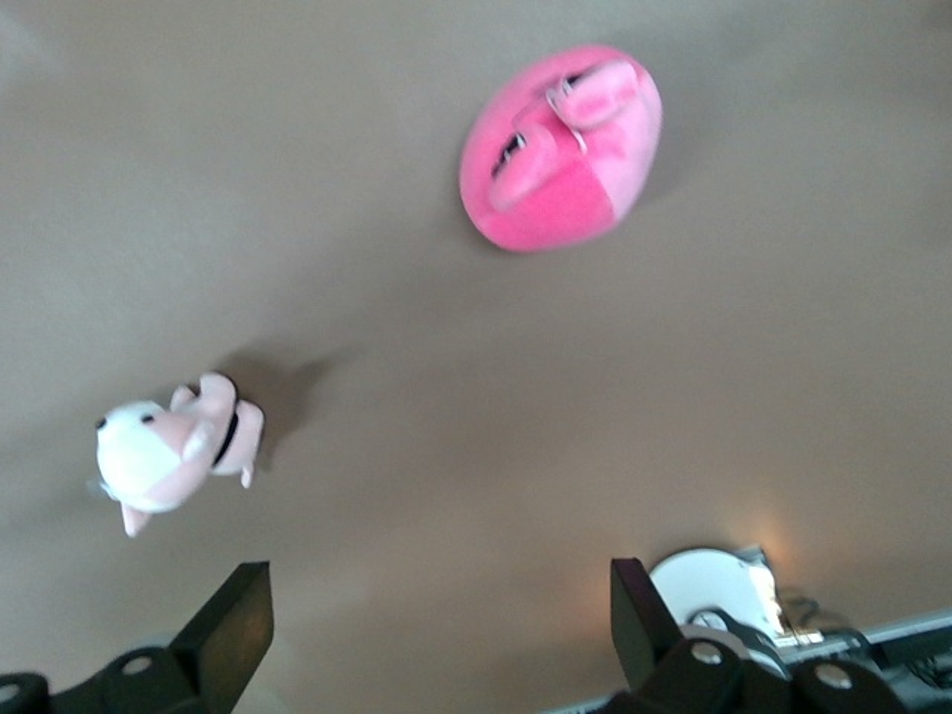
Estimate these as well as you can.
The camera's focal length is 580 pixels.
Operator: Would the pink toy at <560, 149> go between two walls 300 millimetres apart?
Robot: Yes
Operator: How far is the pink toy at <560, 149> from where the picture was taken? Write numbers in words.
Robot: Four hundred twenty-six millimetres
